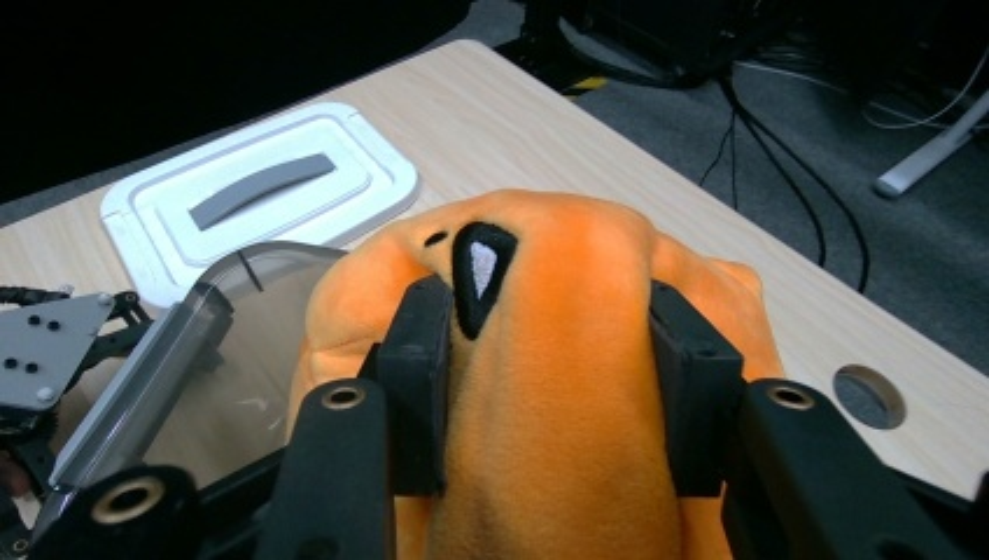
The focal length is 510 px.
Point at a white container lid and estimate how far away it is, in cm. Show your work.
Location: (304, 180)
Edges: (118, 249), (394, 149)
Size in the image = √((394 − 118)² + (249 − 149)²) = 294 px
True size ≈ 24.0 cm
Depth = focal length × true size / size in the image = 510 × 24.0 / 294 = 41.6 cm
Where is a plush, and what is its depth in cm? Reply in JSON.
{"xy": [546, 260], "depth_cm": 8.8}
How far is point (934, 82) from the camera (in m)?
1.652
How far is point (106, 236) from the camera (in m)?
0.411
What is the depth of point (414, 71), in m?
0.571
